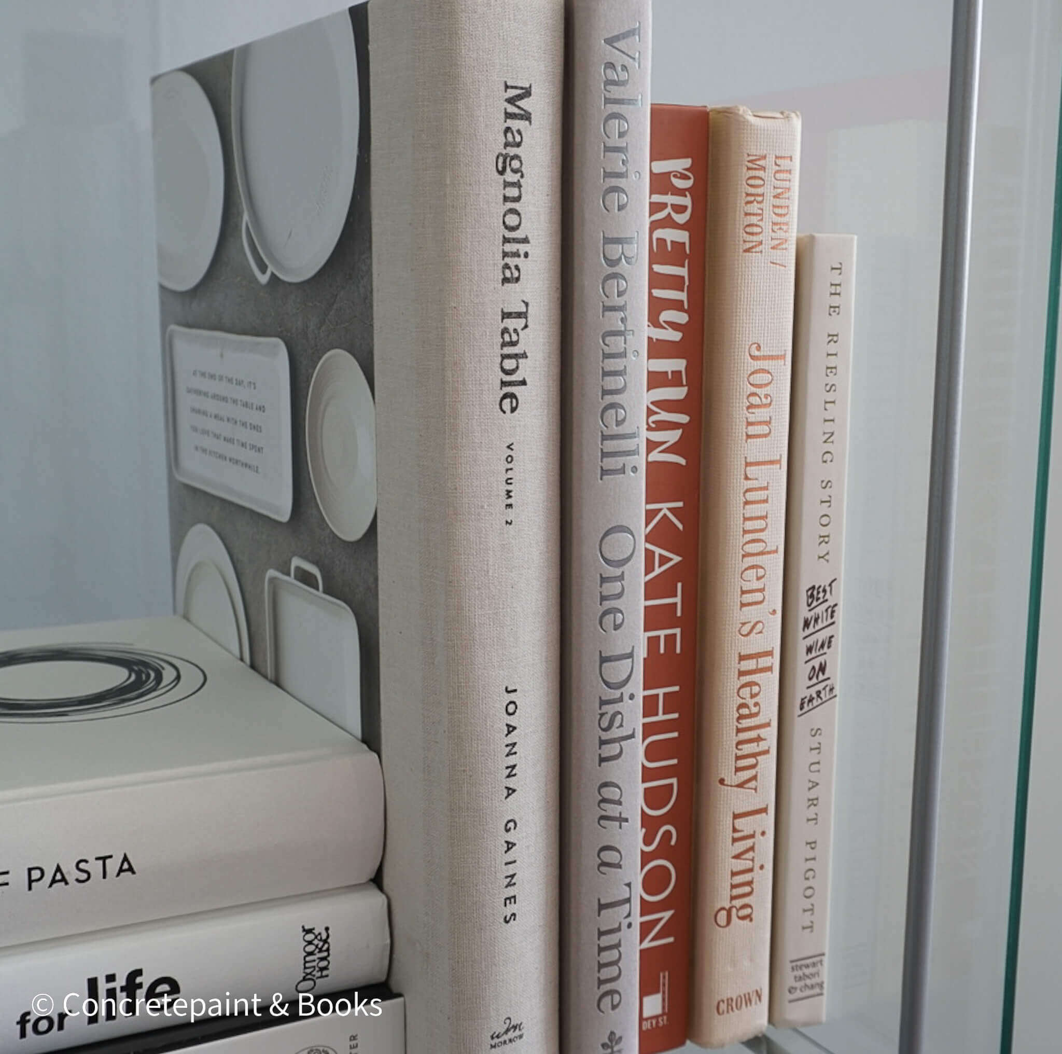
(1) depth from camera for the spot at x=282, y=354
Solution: approx. 538 mm
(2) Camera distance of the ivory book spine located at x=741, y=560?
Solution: approx. 502 mm
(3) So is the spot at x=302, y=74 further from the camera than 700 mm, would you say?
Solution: no
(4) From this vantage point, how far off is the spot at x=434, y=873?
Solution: approx. 472 mm
